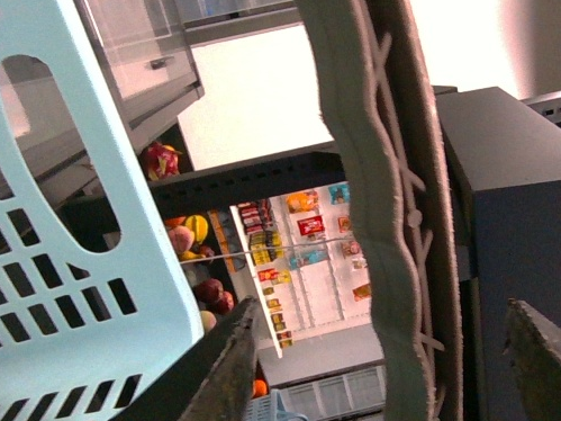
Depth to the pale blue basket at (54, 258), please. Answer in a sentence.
From the viewpoint of this photo, the pale blue basket at (54, 258) is 0.23 meters away.
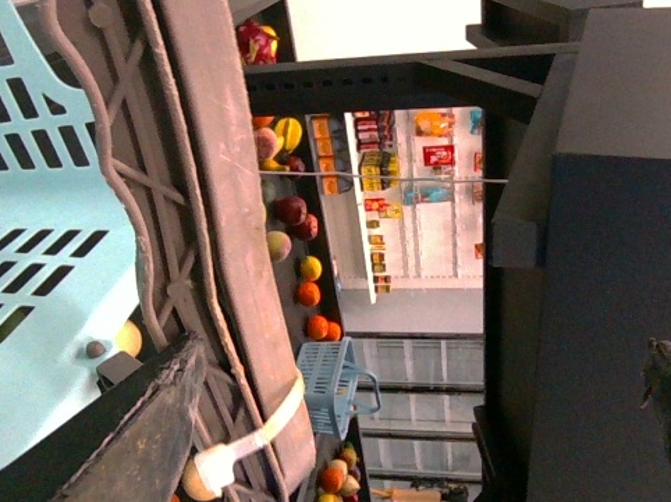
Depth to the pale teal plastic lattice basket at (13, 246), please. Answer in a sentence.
From the viewpoint of this photo, the pale teal plastic lattice basket at (13, 246) is 0.29 meters away.
